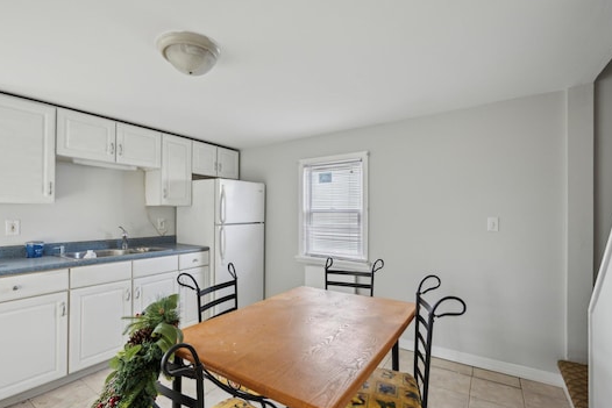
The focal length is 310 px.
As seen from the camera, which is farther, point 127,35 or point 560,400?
point 560,400

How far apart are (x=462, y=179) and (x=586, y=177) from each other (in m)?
0.79

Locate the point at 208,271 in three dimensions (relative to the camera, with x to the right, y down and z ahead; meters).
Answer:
(-1.12, 0.78, 3.39)

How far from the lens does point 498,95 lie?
2.63m

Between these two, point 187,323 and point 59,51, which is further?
point 187,323

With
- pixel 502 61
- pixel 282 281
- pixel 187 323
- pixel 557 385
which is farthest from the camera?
pixel 282 281

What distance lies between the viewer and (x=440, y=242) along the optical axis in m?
2.93

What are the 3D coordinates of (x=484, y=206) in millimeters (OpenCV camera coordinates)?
(1519, 29, 2764)

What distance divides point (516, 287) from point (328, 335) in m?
1.97

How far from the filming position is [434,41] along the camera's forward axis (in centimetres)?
178

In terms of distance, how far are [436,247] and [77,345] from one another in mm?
3174

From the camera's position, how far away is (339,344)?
1.36 m

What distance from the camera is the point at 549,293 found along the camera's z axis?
251 cm

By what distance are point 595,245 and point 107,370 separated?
4.02 meters

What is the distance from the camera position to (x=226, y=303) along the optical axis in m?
3.38

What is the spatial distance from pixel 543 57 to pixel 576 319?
1.88 meters

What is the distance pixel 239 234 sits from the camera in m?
3.58

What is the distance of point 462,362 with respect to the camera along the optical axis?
278cm

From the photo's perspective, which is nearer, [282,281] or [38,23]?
[38,23]

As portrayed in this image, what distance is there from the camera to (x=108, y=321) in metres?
2.44

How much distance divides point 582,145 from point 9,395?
441cm

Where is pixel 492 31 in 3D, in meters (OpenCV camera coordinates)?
(0.96, -0.89, 1.72)

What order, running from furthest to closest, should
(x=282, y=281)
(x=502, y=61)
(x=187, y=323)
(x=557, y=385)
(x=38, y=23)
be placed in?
(x=282, y=281), (x=187, y=323), (x=557, y=385), (x=502, y=61), (x=38, y=23)
